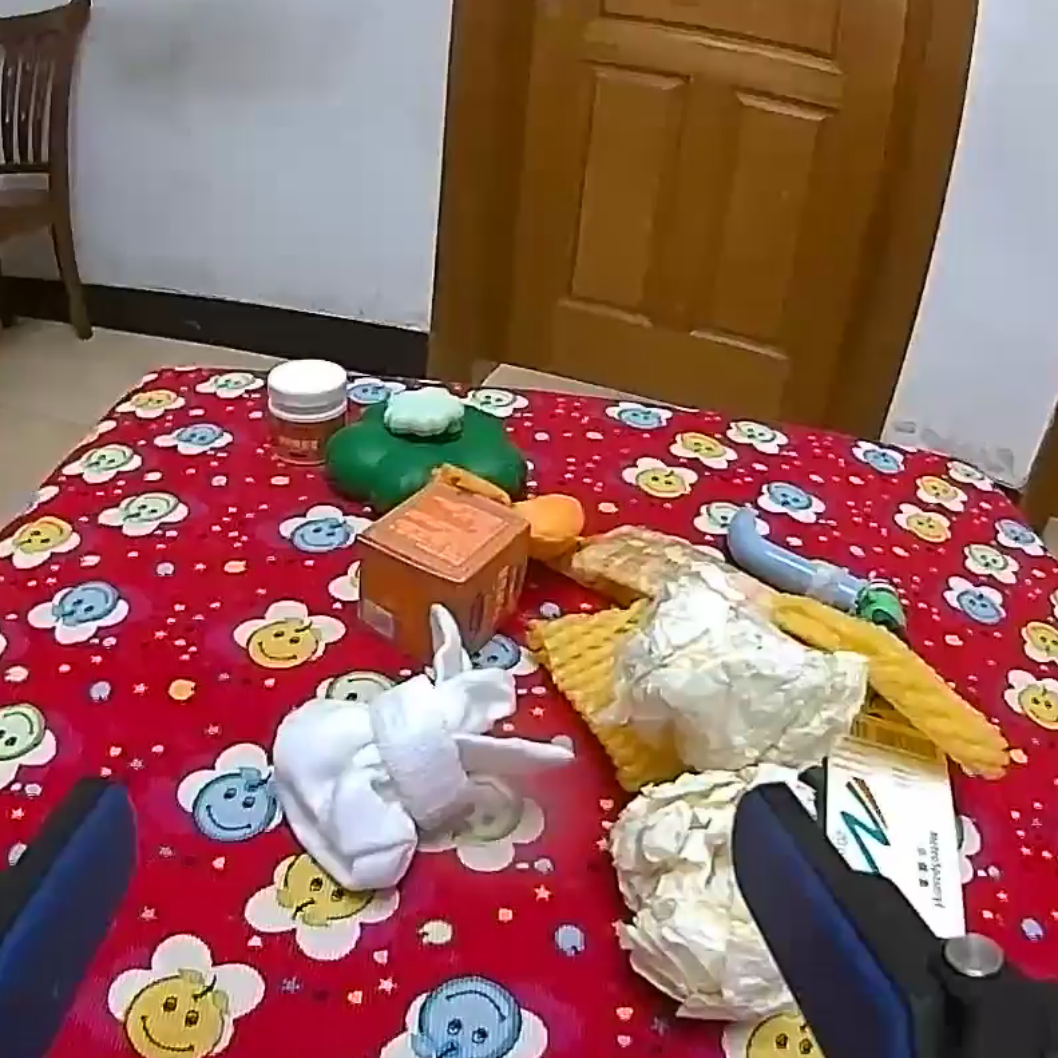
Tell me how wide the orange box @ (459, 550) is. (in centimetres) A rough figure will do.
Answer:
~6cm
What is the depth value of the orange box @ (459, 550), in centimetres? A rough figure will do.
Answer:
~28cm
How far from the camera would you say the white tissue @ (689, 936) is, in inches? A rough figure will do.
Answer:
~7in
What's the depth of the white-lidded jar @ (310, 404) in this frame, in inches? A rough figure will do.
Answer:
~16in
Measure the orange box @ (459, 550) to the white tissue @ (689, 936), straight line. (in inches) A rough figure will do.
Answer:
~6in
